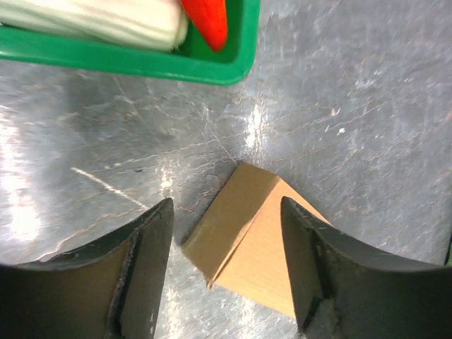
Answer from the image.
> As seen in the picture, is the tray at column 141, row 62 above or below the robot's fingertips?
above
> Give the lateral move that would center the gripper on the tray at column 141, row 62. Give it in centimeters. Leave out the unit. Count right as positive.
-3.9
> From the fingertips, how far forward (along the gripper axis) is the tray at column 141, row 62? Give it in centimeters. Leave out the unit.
4.0
